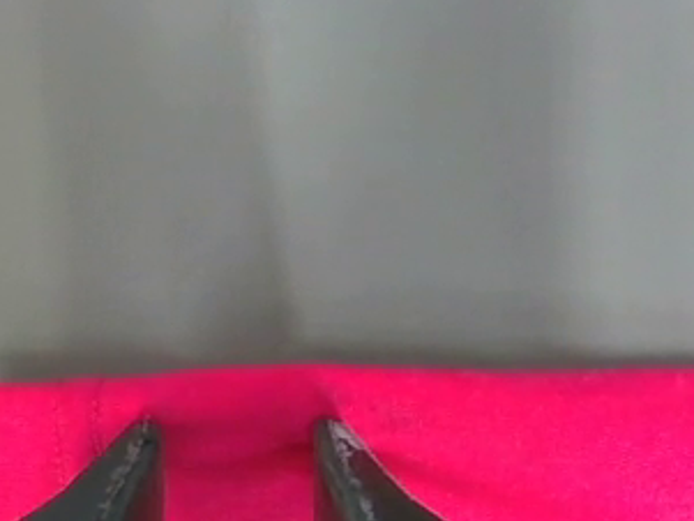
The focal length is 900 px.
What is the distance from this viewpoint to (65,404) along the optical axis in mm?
145

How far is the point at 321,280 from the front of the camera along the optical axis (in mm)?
141

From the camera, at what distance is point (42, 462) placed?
146 mm

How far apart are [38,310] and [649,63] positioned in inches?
3.94

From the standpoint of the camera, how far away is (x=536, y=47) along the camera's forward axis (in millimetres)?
132

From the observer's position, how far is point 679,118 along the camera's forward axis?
134 millimetres

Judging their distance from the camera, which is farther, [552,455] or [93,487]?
[552,455]

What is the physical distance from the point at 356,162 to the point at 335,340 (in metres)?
0.028

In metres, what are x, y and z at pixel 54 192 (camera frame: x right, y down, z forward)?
(-0.047, -0.011, 0.142)

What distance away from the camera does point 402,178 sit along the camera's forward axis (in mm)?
137

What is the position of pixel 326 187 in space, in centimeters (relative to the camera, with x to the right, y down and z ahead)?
(-0.3, -1.1, 13.8)

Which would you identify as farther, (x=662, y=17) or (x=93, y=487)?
(x=662, y=17)

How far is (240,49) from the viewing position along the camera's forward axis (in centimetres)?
13.4

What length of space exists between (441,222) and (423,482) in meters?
0.041

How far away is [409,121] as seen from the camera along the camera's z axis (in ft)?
0.444

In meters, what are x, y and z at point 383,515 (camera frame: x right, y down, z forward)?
(0.004, 0.029, 0.101)

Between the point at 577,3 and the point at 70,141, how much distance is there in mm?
77

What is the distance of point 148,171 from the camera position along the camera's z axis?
14.0cm

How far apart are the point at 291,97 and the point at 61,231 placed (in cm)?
4.3

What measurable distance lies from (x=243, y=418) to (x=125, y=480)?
0.037 meters
